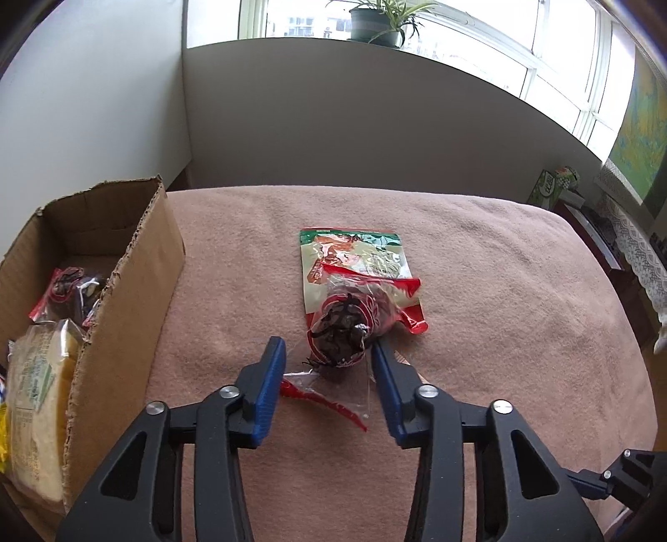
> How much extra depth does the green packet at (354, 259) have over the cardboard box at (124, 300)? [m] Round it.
0.08 meters
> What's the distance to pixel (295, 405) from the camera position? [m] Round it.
0.12 meters
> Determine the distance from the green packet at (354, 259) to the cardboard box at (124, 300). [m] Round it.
0.14 meters
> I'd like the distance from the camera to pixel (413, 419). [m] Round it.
0.07 meters
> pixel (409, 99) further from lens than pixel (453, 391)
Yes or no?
Yes
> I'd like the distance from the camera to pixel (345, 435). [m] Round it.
0.11 meters
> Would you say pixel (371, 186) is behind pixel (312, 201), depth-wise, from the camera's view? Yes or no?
Yes
